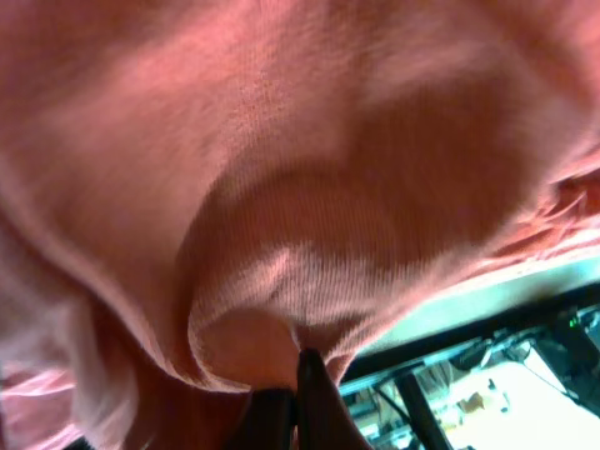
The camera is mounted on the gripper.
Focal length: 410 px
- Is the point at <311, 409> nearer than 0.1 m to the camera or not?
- Yes
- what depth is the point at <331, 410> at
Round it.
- 0.06 m
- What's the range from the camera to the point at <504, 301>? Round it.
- 0.45 m
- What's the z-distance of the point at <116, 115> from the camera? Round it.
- 0.10 m
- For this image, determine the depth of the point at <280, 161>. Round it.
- 0.12 m
